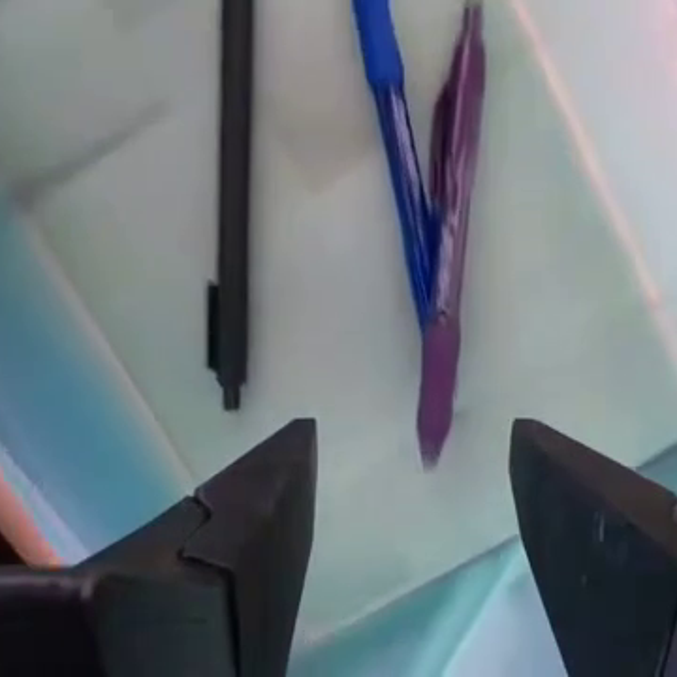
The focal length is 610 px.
[request] How far are the gripper fingertips from the purple pen at pixel column 450, row 207? [mm]
[reply] 104 mm
[request] Side offset from my fingertips to the mint green bin at pixel column 619, row 283? [mm]
[reply] right by 74 mm
[request] on the wrist cam picture how far up or down is the black pen at pixel column 234, row 188 from where the fingers aim
[mm]
[reply] up by 35 mm
[request] How far must the end effector move forward until its tips are level with the black pen at pixel column 234, row 188? [mm]
[reply] 103 mm
[request] What's the offset between my fingertips and the blue pen at pixel column 393, row 153, per axis of my own frame? [mm]
[reply] left by 3 mm; up by 46 mm; forward by 103 mm
